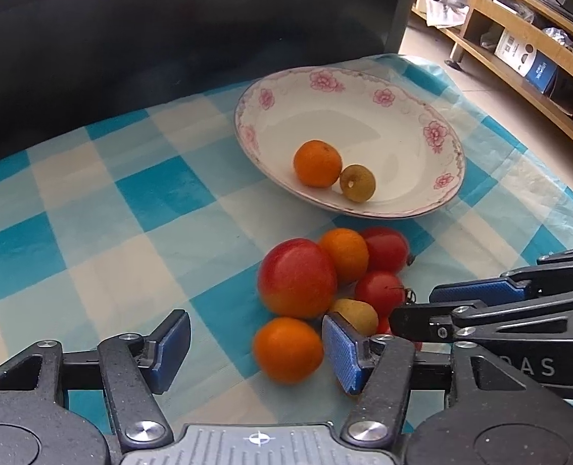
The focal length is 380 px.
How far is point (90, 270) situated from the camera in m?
0.209

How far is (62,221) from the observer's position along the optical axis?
0.227 meters

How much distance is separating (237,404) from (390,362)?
0.115m

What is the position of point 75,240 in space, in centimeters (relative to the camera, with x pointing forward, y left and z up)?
(22.0, 13.7, -0.5)

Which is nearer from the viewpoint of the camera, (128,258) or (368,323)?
(368,323)

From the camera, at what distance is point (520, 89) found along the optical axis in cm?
93.8

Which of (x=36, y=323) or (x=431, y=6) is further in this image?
(x=431, y=6)

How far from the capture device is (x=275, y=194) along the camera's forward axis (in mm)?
271

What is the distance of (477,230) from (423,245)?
0.057m

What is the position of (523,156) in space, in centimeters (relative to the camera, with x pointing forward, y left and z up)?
(32.6, -24.3, 7.7)

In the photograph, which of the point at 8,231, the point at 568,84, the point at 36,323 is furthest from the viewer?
the point at 568,84

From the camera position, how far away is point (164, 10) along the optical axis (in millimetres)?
262

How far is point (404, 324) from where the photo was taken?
0.177 meters

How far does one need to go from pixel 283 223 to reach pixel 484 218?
6.66 inches

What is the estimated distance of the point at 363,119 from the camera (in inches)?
12.98

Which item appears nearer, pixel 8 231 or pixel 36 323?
pixel 36 323

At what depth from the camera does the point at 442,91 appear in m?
0.380

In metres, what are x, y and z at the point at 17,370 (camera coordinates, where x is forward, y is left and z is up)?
(0.073, 0.067, -0.035)

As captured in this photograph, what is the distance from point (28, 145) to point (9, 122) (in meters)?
0.029

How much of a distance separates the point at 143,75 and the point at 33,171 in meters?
0.124

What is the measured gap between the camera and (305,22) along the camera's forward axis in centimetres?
34.3

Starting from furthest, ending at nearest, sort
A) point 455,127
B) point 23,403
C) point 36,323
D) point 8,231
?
point 455,127 > point 8,231 > point 36,323 > point 23,403

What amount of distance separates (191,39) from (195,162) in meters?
0.117
